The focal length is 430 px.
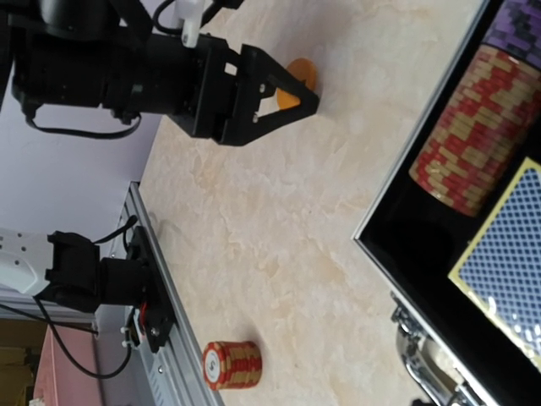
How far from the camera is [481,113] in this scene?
6.54 inches

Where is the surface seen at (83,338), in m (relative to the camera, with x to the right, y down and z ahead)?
(-0.362, 0.267, 0.793)

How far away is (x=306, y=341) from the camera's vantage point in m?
0.301

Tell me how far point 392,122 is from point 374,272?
9.4 centimetres

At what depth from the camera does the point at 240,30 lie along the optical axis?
46.4cm

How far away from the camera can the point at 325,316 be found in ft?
0.948

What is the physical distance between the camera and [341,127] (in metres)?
0.302

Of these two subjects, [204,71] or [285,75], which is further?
[285,75]

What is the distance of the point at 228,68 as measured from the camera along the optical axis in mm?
472

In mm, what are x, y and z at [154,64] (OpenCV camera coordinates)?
(-73, -90, 268)

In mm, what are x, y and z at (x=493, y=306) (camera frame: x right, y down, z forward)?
(96, 44, 167)

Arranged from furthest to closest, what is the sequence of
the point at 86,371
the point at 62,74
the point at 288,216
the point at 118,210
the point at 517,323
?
the point at 118,210 > the point at 86,371 > the point at 288,216 > the point at 62,74 > the point at 517,323

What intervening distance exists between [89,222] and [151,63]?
0.567 m

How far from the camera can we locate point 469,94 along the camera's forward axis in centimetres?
17.0

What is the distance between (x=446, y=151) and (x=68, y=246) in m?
0.448

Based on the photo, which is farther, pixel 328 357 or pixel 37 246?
pixel 37 246

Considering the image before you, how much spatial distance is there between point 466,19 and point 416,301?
0.531 feet

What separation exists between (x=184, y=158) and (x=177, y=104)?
256 millimetres

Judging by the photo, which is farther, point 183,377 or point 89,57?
point 183,377

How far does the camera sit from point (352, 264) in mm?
275

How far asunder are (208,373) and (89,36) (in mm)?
268

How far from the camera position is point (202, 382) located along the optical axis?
1.373 feet

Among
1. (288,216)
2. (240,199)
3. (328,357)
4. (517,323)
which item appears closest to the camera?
(517,323)
